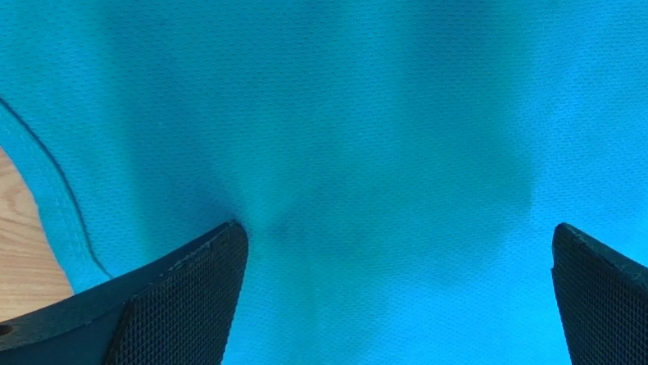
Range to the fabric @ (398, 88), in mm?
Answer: 137 mm
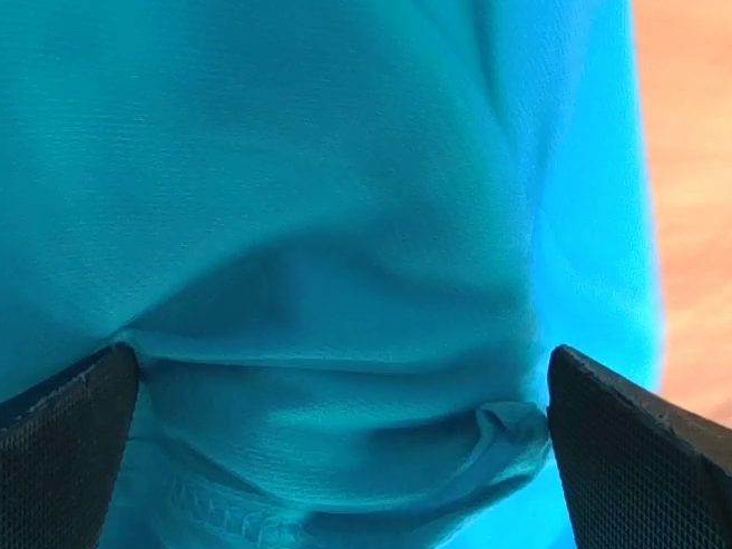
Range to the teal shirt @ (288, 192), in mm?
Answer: 134 mm
